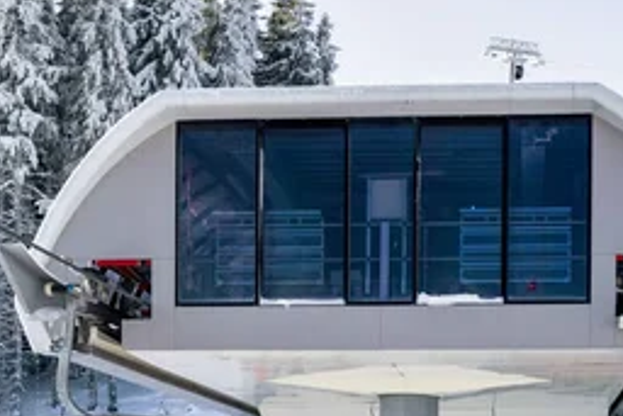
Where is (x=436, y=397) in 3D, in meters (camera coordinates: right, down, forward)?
(1.52, 2.29, 10.83)

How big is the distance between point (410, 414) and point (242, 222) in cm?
308

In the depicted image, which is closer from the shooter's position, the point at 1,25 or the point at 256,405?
the point at 256,405

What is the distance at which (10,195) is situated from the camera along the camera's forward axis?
29.7 m

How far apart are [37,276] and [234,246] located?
6.81 ft

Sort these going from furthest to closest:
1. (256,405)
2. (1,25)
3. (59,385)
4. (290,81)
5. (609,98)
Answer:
1. (290,81)
2. (1,25)
3. (256,405)
4. (609,98)
5. (59,385)

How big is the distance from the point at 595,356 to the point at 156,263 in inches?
195

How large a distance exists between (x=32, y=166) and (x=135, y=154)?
66.5ft

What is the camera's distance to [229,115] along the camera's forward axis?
10.1 meters

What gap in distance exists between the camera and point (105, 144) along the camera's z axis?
33.7 ft

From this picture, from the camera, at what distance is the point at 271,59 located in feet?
127

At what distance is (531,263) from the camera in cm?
967

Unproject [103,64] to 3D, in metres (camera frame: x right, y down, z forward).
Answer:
(-6.88, -4.70, 31.57)

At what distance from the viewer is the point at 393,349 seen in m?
9.62

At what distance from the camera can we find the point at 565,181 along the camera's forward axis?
973cm

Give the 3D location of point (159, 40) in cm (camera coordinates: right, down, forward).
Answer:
(-508, -559, 3198)

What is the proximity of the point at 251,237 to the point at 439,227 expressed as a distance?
2.05 m

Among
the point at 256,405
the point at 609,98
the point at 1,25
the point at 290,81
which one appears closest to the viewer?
the point at 609,98

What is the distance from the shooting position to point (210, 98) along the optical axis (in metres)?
9.99

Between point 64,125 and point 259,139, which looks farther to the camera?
point 64,125

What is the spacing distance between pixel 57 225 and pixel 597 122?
6082mm

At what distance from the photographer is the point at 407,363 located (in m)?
9.88

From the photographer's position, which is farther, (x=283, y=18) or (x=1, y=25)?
(x=283, y=18)
